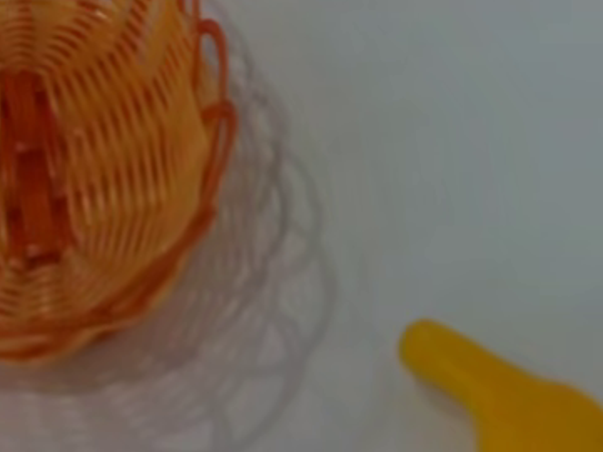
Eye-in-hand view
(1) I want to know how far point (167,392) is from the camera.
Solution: Roughly 260 millimetres.
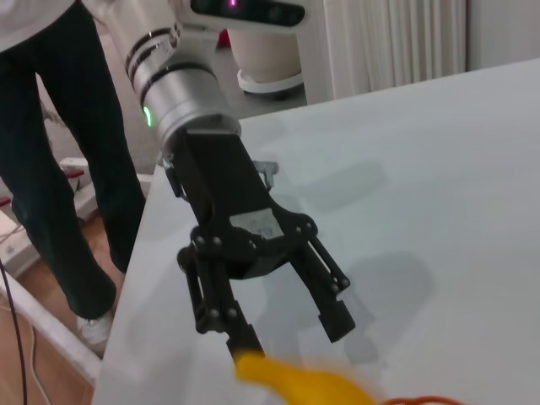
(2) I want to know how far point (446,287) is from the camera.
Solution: Roughly 368 millimetres.
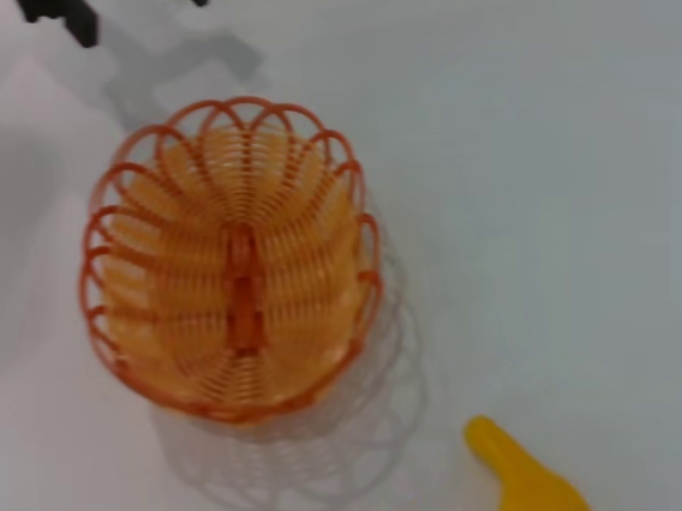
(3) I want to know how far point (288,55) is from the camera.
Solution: Roughly 477 millimetres.
